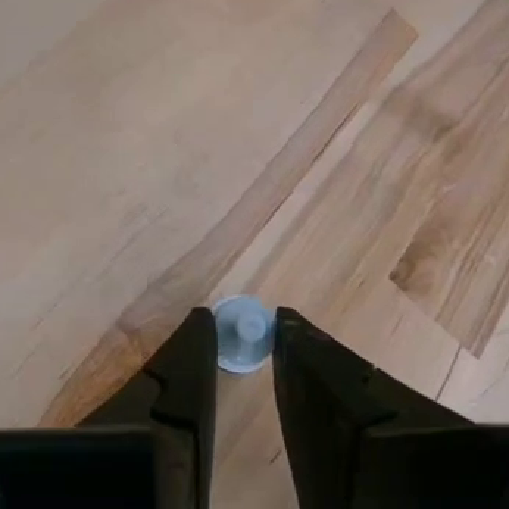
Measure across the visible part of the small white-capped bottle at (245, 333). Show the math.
Physical span ≈ 1.8 cm
Edge pixels: (242, 294), (249, 372)
Span in pixels = √((249 − 242)² + (372 − 294)²) = 78 px
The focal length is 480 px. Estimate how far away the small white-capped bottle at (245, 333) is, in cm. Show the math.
Distance = focal length × physical span ÷ span in pixels = 480 × 1.8 ÷ 78 = 11.1 cm
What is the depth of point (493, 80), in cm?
19.9
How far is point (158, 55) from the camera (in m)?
0.16
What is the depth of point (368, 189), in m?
0.17
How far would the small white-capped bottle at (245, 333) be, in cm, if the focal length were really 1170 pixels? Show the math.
Distance = focal length × physical span ÷ span in pixels = 1170 × 1.8 ÷ 78 = 27.0 cm
